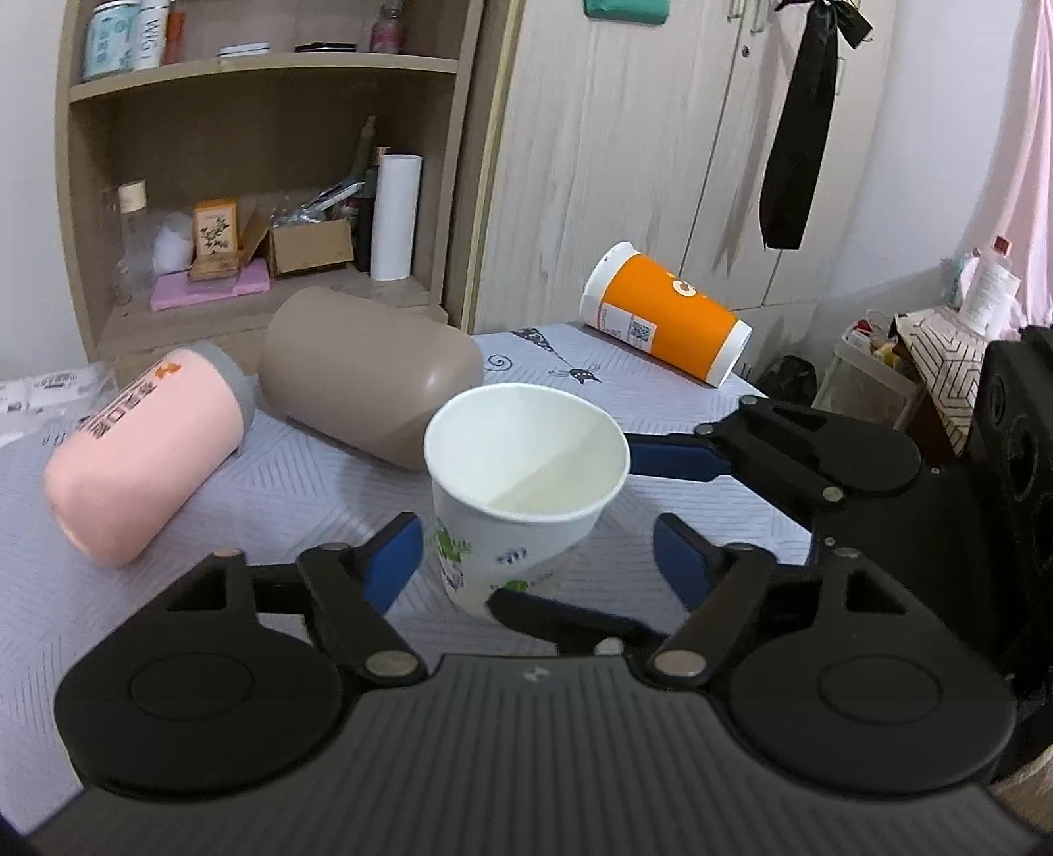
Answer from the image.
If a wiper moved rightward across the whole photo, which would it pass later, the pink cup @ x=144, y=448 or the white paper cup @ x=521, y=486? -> the white paper cup
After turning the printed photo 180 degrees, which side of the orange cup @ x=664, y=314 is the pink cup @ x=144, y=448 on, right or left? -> right
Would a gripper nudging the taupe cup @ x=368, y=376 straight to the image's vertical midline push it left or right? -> right
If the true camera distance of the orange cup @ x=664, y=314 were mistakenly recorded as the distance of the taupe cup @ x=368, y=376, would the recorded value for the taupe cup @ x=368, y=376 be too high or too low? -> too high
